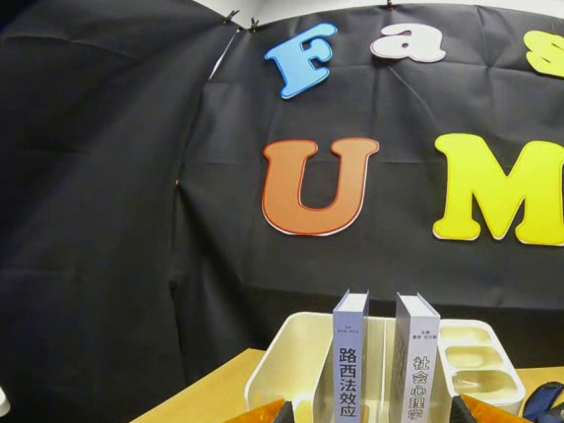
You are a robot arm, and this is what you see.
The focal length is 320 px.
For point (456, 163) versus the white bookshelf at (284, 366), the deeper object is point (456, 163).
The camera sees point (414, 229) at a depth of 26.9 inches.
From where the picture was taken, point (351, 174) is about 31.1 inches away.
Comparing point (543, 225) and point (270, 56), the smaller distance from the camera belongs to point (543, 225).
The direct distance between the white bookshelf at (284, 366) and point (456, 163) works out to 25.1 inches.
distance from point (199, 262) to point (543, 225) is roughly 36.1 inches
